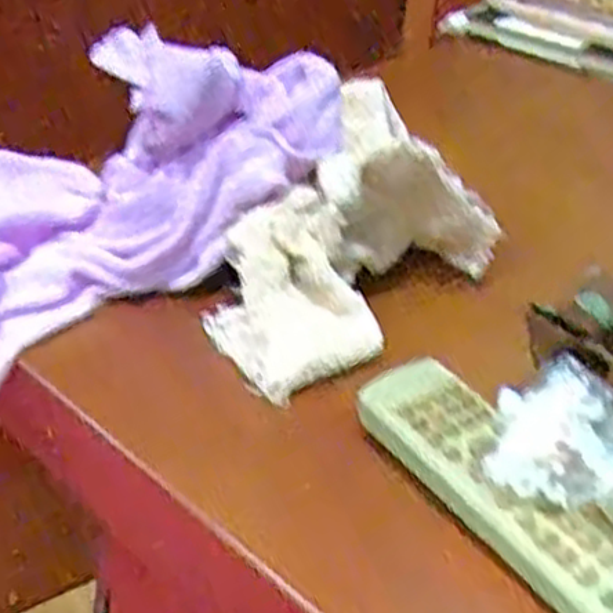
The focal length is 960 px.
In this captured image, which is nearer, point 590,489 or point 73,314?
point 590,489

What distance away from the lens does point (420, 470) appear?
0.333 metres

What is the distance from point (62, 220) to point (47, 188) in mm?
27

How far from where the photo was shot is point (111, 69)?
39.1cm

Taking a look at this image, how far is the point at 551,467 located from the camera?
31.2cm

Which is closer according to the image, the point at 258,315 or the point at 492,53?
the point at 258,315

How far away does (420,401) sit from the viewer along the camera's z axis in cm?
35.0

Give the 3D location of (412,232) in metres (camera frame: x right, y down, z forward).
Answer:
(0.047, -0.033, 0.426)

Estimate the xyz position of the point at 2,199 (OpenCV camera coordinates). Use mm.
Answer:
(-148, -52, 464)

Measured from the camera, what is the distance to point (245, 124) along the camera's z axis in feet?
1.403

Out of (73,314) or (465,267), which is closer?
(73,314)

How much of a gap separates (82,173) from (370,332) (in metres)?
0.165

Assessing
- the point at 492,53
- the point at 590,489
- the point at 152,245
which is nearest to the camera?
the point at 590,489

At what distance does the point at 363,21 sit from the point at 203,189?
747 millimetres

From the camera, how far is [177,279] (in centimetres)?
42.3

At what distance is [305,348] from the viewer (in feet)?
1.245

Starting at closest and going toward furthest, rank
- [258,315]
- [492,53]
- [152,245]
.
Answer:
[258,315], [152,245], [492,53]

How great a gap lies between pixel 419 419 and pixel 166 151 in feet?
0.536

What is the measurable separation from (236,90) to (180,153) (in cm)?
3.8

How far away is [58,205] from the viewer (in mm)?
435

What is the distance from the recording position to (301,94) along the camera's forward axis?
0.439 meters

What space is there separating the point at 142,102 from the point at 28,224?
7.9 cm

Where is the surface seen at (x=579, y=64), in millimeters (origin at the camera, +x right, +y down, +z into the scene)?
(199, -177, 698)
